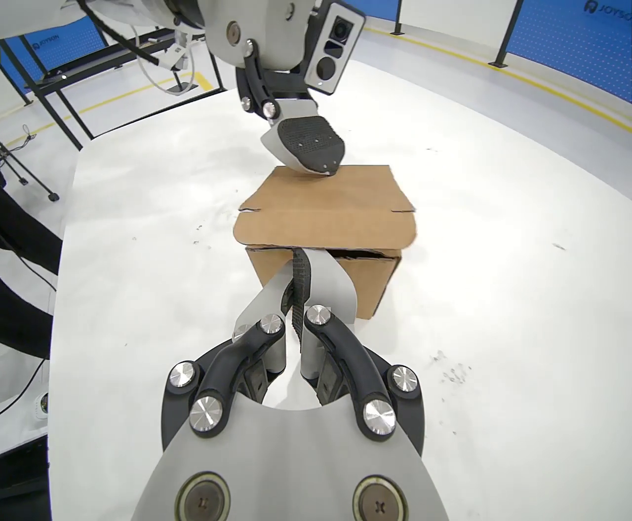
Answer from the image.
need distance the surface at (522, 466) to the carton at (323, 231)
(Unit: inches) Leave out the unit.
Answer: 7.1
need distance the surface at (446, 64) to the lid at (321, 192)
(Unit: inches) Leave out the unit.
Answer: 110.6
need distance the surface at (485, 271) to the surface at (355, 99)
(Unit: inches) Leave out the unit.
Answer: 13.5
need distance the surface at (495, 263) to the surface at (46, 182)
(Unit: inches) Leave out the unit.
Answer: 97.9
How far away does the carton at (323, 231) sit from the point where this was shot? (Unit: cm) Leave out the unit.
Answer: 12.5
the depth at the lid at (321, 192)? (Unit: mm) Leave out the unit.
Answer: 146
